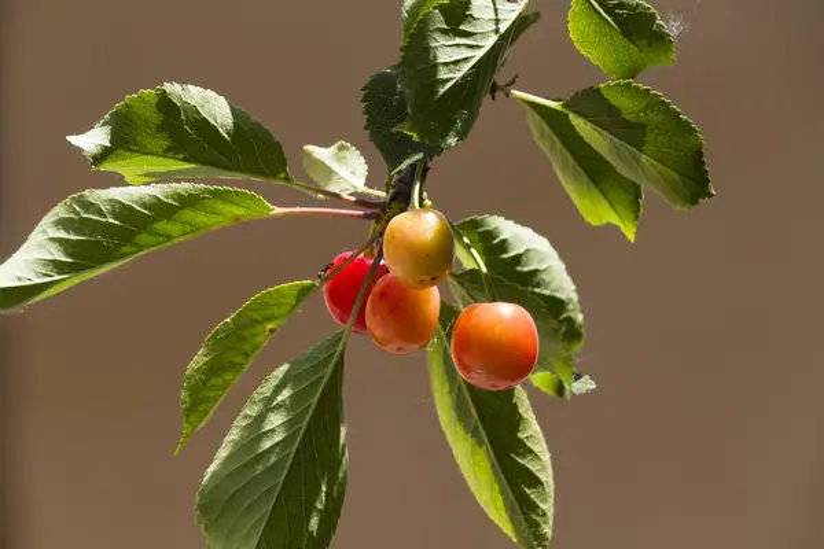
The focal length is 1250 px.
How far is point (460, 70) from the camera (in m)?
0.25
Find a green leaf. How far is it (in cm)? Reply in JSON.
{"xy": [183, 139], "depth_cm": 27.2}
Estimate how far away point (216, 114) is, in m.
0.28
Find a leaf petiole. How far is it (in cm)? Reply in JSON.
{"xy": [349, 199], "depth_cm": 29.7}
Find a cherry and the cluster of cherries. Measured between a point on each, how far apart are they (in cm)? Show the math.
Cherry: pixel (495, 345), depth ~ 25.9 cm
Cluster of cherries: pixel (418, 305), depth ~ 27.1 cm
Gap across the image ~ 1.8 cm
Depth gap = 27.1 - 25.9 = 1.2 cm
Distance = sqrt(gap across the image**2 + depth gap**2) = sqrt(1.8**2 + 1.2**2) = 2.2 cm
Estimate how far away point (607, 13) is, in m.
0.27
